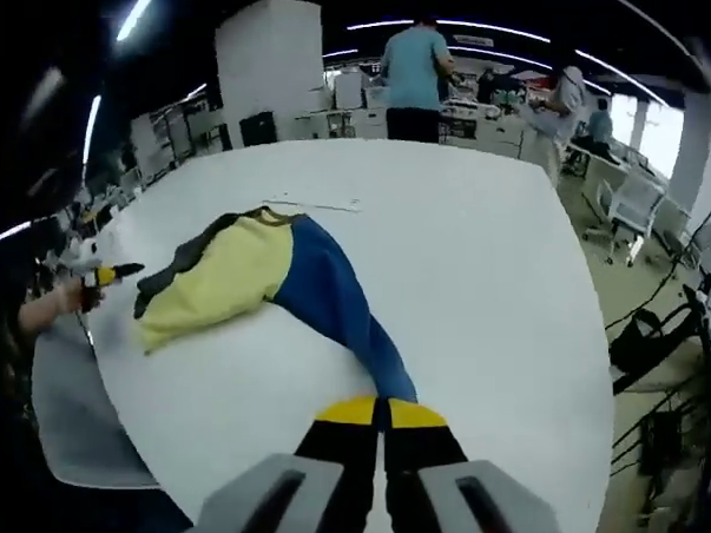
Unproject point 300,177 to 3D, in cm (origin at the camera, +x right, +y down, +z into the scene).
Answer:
(-16.6, -26.2, 68.9)

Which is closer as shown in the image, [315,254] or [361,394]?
[361,394]

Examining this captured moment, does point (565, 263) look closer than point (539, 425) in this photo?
No

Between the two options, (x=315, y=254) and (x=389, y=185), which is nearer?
(x=315, y=254)

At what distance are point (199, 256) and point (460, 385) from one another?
19.21 inches

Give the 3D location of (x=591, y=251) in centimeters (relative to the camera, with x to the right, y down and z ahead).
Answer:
(200.9, -17.1, 141.6)

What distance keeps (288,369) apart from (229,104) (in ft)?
11.32

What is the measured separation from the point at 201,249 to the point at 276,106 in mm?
2616

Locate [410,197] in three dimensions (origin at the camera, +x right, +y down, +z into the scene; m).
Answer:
(0.118, -0.150, 0.515)

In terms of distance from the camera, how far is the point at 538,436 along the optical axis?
147mm

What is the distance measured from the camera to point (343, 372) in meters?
0.24

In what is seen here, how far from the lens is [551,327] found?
0.24m

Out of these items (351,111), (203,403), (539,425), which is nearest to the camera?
(539,425)

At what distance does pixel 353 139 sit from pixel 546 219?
850 millimetres

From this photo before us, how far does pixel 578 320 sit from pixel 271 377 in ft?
1.32

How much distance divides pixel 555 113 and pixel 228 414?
2123 millimetres

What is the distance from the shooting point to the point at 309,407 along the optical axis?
0.22 meters

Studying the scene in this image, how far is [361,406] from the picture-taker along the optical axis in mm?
94

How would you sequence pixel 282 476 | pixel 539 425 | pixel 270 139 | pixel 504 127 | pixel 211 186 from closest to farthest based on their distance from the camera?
pixel 282 476 → pixel 539 425 → pixel 211 186 → pixel 504 127 → pixel 270 139

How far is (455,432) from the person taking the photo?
17.6cm

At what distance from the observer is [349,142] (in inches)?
38.06

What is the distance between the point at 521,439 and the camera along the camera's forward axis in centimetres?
15.2

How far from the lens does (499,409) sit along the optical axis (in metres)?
0.18
